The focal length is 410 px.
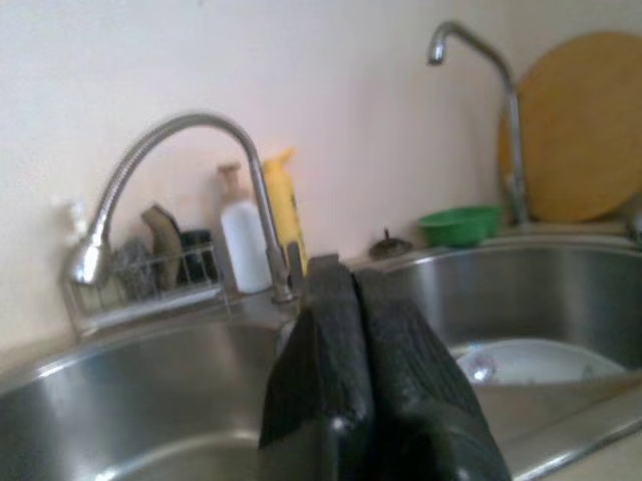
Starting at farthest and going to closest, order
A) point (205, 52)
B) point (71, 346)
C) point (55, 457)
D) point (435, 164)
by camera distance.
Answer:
1. point (435, 164)
2. point (205, 52)
3. point (71, 346)
4. point (55, 457)

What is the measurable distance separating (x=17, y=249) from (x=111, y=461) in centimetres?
30.2

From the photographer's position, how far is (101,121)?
55.8cm

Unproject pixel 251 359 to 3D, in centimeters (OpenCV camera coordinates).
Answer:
(-8.9, 14.8, 49.5)

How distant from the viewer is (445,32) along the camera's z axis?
0.544 meters

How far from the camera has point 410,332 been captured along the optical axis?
6.8 cm

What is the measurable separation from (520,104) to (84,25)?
703 millimetres

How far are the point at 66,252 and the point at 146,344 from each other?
15.8cm

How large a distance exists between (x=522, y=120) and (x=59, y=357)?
796 mm

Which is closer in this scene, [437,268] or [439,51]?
[439,51]

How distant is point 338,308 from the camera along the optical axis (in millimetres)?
72

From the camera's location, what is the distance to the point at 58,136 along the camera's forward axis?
542mm

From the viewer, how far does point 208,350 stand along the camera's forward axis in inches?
20.32

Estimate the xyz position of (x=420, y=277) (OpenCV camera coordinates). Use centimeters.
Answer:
(14.9, 5.9, 62.2)

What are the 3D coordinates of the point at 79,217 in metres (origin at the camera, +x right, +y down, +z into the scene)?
(-0.317, -0.027, 0.525)

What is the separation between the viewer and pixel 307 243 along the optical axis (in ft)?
2.198

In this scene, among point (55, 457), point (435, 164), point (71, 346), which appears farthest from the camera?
point (435, 164)

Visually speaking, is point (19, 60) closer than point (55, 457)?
No

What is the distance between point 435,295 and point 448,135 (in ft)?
1.044

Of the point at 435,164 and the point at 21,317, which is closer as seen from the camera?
the point at 21,317

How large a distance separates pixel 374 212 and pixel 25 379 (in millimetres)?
536

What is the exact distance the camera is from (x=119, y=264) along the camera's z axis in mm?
519

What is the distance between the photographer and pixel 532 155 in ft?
2.310
